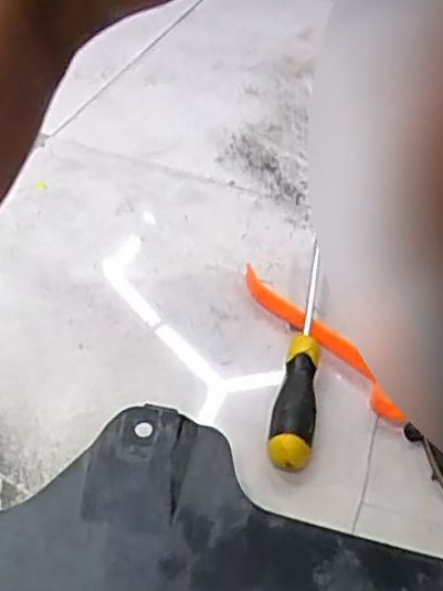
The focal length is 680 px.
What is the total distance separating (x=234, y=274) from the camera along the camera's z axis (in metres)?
0.648

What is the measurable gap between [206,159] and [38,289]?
0.262 m

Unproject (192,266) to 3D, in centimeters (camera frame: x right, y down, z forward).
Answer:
(-2.9, -2.7, 65.1)

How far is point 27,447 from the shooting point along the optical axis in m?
0.490

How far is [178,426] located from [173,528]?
0.213 feet

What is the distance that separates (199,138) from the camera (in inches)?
32.04

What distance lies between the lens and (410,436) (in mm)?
532

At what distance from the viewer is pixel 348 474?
507mm

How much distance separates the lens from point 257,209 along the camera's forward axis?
2.389 ft

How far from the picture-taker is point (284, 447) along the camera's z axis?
483 millimetres

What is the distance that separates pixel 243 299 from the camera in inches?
24.77

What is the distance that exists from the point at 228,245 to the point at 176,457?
0.287 metres

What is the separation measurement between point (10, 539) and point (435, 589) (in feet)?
0.866

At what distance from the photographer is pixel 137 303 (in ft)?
2.001

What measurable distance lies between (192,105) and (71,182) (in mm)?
249

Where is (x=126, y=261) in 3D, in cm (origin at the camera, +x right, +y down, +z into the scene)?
(-9.2, -3.3, 64.4)

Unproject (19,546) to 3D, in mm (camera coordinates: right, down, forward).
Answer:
(-128, 159, 418)

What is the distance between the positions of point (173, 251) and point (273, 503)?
0.912 feet
